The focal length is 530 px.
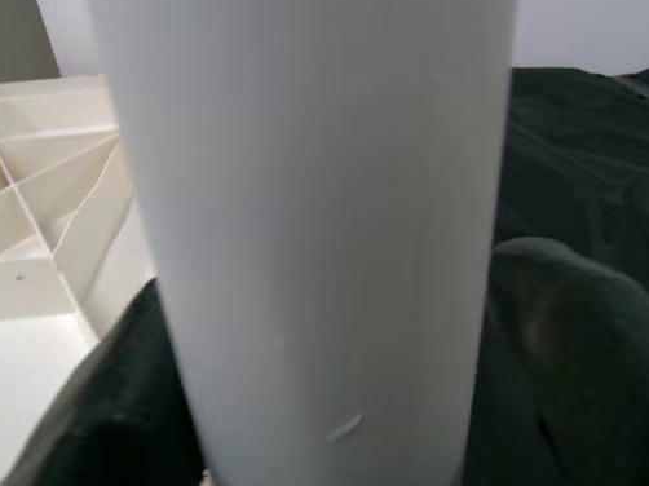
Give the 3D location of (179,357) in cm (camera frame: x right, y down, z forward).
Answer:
(-1.7, 1.3, 6.3)

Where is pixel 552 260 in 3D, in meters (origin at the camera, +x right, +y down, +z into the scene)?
(0.033, 0.003, 0.077)

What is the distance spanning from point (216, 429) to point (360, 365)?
0.065 feet

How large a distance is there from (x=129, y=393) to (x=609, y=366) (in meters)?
0.056

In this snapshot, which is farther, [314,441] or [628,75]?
[628,75]

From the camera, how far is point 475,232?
5.6cm

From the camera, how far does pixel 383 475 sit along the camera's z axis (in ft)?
0.204

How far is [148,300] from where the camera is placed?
70mm

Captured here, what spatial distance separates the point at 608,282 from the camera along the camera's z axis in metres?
0.069

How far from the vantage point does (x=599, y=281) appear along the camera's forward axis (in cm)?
6.9

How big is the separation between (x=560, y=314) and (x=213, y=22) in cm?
5.7

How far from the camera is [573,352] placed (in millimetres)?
69

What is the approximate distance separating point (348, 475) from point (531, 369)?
0.104 ft

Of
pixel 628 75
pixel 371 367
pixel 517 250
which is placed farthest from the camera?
pixel 628 75

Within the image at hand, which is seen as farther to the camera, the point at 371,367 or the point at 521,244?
the point at 521,244

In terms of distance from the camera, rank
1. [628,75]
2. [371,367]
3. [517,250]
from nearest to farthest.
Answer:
[371,367] < [517,250] < [628,75]

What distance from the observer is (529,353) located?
0.248 feet

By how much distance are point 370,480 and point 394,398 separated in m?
0.011

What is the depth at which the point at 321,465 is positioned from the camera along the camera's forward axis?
60 mm

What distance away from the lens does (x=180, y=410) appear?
0.202 feet

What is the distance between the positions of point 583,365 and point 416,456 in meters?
0.024

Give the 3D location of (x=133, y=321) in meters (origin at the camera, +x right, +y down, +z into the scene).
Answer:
(-0.024, 0.010, 0.067)
